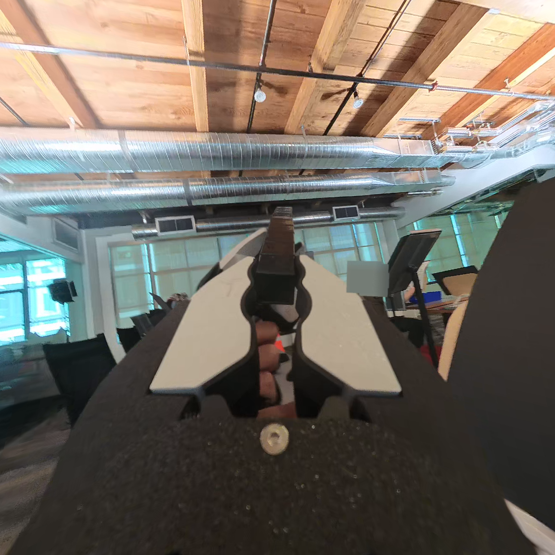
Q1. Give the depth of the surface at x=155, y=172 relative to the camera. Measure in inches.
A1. The surface at x=155, y=172 sits about 146.2 inches away.

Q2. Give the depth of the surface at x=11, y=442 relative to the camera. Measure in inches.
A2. The surface at x=11, y=442 sits about 103.7 inches away.

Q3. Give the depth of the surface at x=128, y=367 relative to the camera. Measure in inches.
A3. The surface at x=128, y=367 sits about 2.7 inches away.

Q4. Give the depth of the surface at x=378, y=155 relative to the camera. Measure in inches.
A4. The surface at x=378, y=155 sits about 131.1 inches away.

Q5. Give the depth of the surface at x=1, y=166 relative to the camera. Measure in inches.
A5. The surface at x=1, y=166 sits about 90.1 inches away.

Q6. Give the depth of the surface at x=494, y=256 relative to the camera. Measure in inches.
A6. The surface at x=494, y=256 sits about 13.7 inches away.

